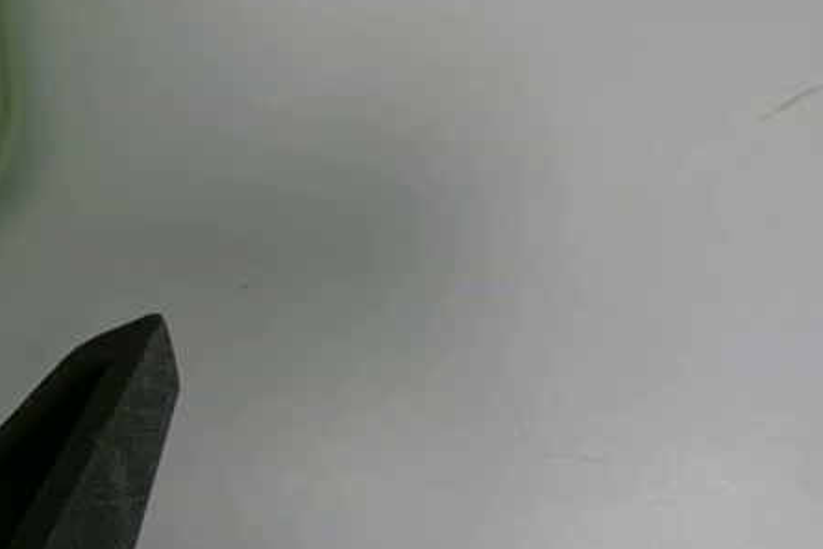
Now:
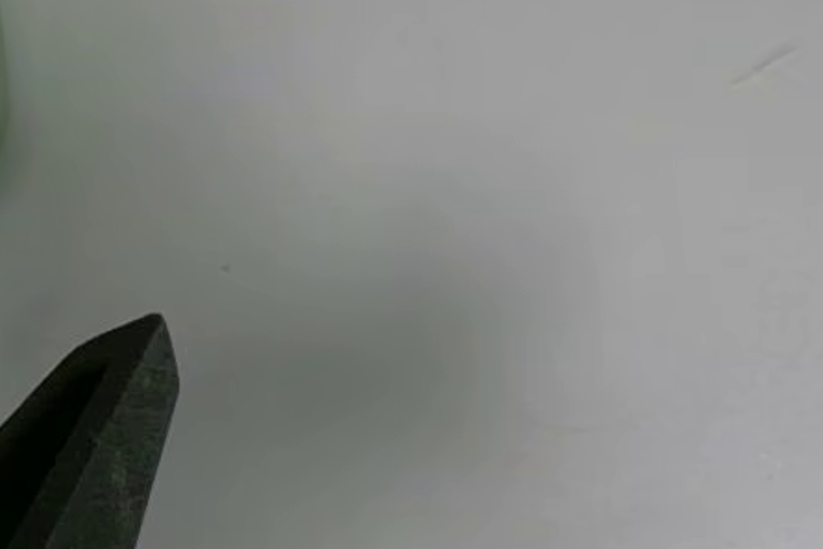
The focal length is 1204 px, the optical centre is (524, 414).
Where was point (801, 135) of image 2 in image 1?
[817, 180]
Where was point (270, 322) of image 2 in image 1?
[288, 346]
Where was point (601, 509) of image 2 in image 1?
[604, 538]
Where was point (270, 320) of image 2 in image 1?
[288, 344]
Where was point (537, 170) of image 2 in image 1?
[557, 204]
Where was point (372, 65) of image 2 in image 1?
[397, 90]
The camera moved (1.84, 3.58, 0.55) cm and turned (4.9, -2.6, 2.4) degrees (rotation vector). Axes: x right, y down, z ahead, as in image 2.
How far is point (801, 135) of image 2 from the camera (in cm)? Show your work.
Match in image 1: (817, 180)
Lens distortion: small
With the camera's turn undone = (817, 180) rotated by (-4.9, 2.6, -2.4) degrees = (863, 270)
Parallax in y = 270 - 135 = 135 px
Pixels from centre = 270 - 414 = -144 px
Depth = (focal length * move down - pixels from centre * move ahead) / parallax = (1204 * 3.58 - (-144) * 0.55) / 135 = (4310.32 - (-79.2)) / 135 = 4389.52 / 135 = 32.5 cm
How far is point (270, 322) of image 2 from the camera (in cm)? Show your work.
Match in image 1: (288, 346)
Lens distortion: small
With the camera's turn undone = (288, 346) rotated by (-4.9, 2.6, -2.4) degrees = (344, 458)
Parallax in y = 458 - 322 = 136 px
Pixels from centre = 458 - 414 = 44 px
Depth = (focal length * move down - pixels from centre * move ahead) / parallax = (1204 * 3.58 - 44 * 0.55) / 136 = (4310.32 - 24.2) / 136 = 4286.12 / 136 = 31.5 cm
